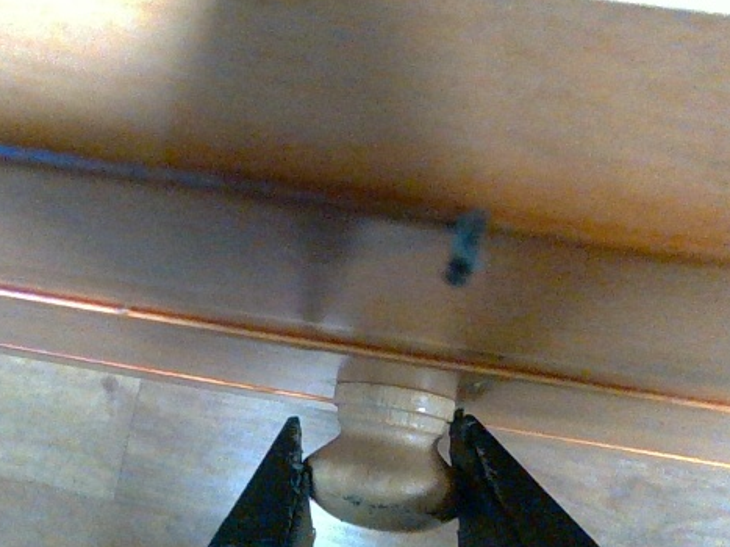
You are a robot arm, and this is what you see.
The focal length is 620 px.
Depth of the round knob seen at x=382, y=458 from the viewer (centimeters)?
approx. 8.4 centimetres

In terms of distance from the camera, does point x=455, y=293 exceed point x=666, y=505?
no

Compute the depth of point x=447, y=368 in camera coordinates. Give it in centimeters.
approx. 8.4 centimetres

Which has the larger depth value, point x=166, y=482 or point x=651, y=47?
point x=166, y=482

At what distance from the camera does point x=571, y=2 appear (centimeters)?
approx. 3.3 centimetres

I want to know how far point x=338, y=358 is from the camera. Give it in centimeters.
approx. 8.5 centimetres

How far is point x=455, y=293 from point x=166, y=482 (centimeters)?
approx. 39.0 centimetres

